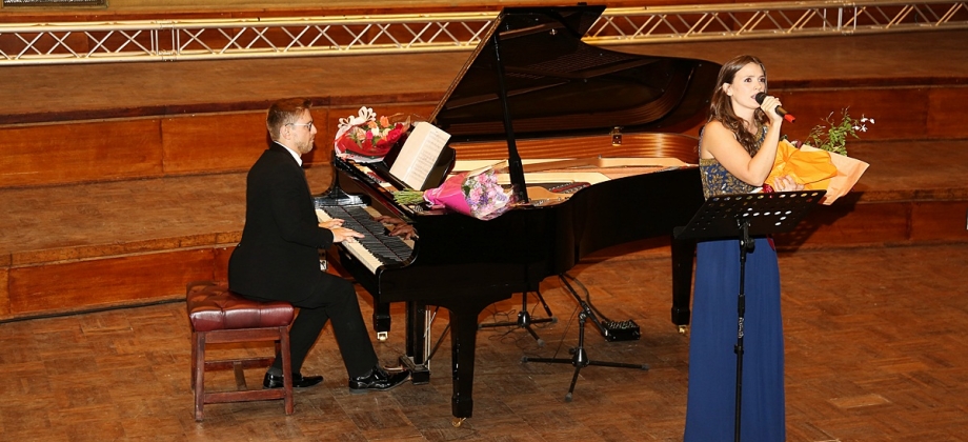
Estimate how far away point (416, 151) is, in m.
4.770
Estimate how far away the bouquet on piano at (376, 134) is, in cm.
512.1
